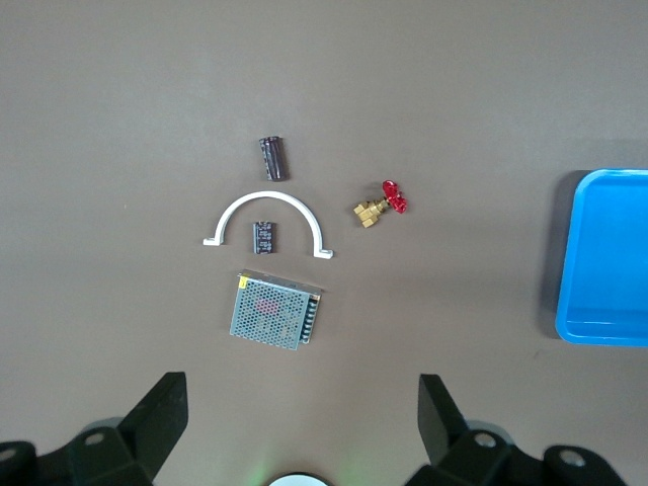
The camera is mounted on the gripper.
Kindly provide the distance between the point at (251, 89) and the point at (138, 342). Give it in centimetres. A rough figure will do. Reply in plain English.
The estimated distance from the point at (138, 342) to the point at (251, 89) is 46 centimetres.
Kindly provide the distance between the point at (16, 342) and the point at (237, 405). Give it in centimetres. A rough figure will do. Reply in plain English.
The estimated distance from the point at (237, 405) to the point at (16, 342) is 40 centimetres.
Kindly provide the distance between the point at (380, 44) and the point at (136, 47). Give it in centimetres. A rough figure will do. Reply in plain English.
The estimated distance from the point at (136, 47) to the point at (380, 44) is 36 centimetres.
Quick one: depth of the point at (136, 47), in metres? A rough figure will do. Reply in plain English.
The depth of the point at (136, 47) is 0.57 metres.
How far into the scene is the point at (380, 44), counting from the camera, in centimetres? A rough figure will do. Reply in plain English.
Relative to the camera, the point at (380, 44) sits at a depth of 55 centimetres.
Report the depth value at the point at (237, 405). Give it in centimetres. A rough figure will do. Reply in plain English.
The depth of the point at (237, 405) is 68 centimetres.
